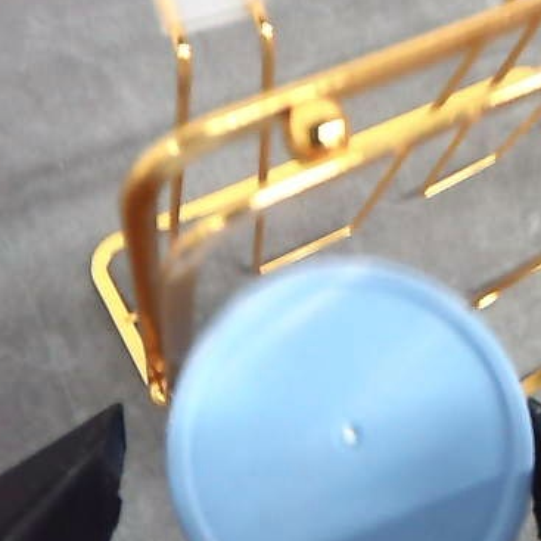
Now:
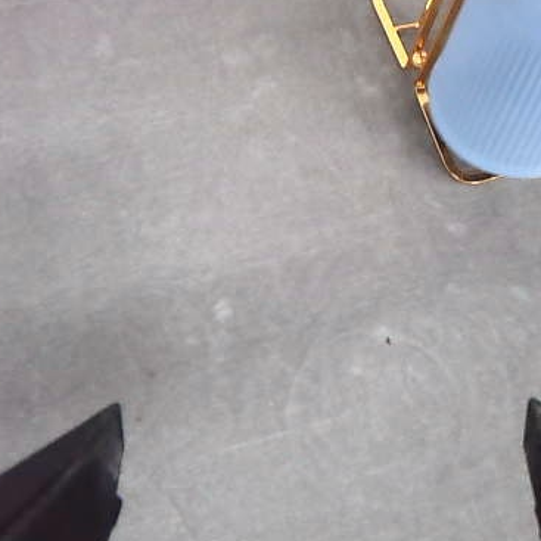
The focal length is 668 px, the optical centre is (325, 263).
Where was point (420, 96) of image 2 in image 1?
hidden
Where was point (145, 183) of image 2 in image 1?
out of view
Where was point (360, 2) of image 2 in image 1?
[73, 281]
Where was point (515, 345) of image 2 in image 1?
out of view
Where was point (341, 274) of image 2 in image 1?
out of view
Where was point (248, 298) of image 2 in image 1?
out of view
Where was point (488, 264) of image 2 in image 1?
out of view
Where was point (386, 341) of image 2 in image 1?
out of view
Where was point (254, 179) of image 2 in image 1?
out of view
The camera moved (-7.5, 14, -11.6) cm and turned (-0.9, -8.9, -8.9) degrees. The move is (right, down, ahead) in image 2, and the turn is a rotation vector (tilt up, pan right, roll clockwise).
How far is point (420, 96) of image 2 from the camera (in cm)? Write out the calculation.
In image 1: hidden, so can't triangulate
Depth ≈ 36.2 cm
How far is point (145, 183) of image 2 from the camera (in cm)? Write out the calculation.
In image 1: out of view, so can't triangulate
Depth ≈ 33.4 cm
